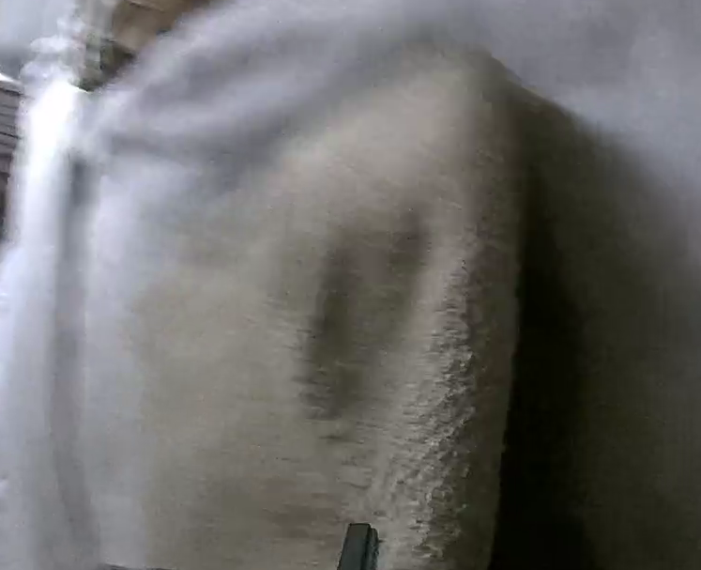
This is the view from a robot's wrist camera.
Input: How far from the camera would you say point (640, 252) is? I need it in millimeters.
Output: 114 mm
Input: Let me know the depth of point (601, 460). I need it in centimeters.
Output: 10.9 cm
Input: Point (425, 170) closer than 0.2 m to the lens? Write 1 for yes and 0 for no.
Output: 1
